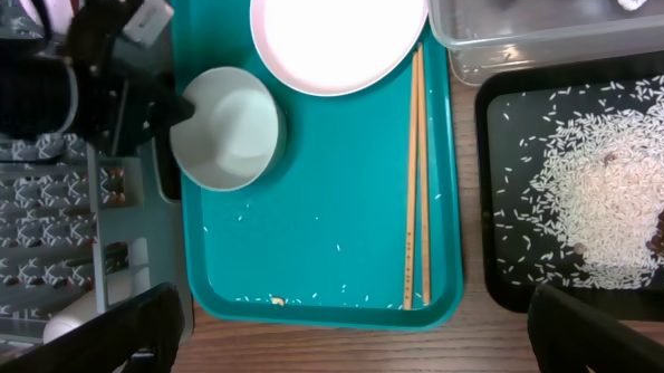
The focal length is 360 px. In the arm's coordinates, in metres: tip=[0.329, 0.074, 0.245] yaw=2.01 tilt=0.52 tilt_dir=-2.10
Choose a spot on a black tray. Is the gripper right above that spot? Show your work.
Black tray: at (661, 302)
Going straight down, the gripper lands at: (439, 207)
Gap right in the image ≈ 0.167 m
Gap up in the image ≈ -0.065 m
Image right, in the arm's axes = (cos(yaw), sin(yaw)) = (cos(2.01), sin(2.01)) = (-0.425, 0.905)
Image up, in the arm's axes = (-sin(yaw), cos(yaw)) = (-0.905, -0.425)
Move = gap right × image right + gap up × image up = 0.167 × (-0.425, 0.905) + (-0.065) × (-0.905, -0.425) = (-0.012, 0.179) m
New position = tip + move = (0.329, 0.074) + (-0.012, 0.179) = (0.317, 0.253) m
Distance to move = √((-0.012)² + 0.179²) = 0.179 m
Lined up (within 0.02 m)? 0.179 ≥ 0.02, so no
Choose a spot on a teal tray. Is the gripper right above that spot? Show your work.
Teal tray: at (294, 238)
Going straight down, the gripper lands at: (439, 207)
Gap right in the image ≈ -0.148 m
Gap up in the image ≈ -0.039 m
Image right, in the arm's axes = (cos(yaw), sin(yaw)) = (cos(2.01), sin(2.01)) = (-0.425, 0.905)
Image up, in the arm's axes = (-sin(yaw), cos(yaw)) = (-0.905, -0.425)
Move = gap right × image right + gap up × image up = -0.148 × (-0.425, 0.905) + (-0.039) × (-0.905, -0.425) = (0.098, -0.117) m
New position = tip + move = (0.329, 0.074) + (0.098, -0.117) = (0.427, -0.043) m
Distance to move = √(0.098² + (-0.117)²) = 0.153 m
Lined up (within 0.02 m)? 0.153 ≥ 0.02, so no
